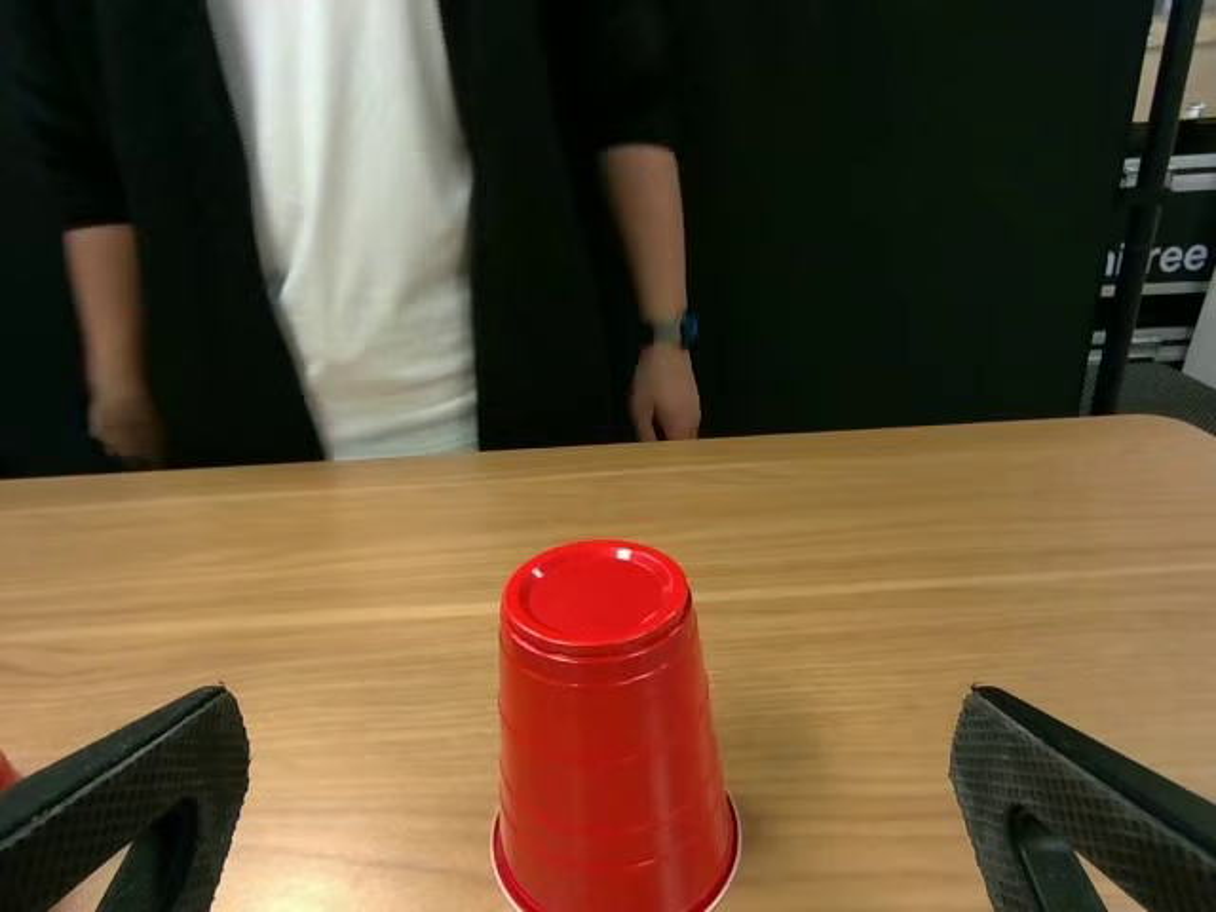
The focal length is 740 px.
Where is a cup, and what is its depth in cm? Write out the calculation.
Pixel: (618, 817)
Opposite edges: (502, 726), (711, 726)
Apparent size = 711 - 502 = 209 px
Actual size ≈ 6.9 cm
Distance = focal length × actual size / apparent size = 740 × 6.9 / 209 = 24.4 cm
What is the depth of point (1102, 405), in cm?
101.5
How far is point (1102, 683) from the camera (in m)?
0.340
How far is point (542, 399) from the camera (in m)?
0.682
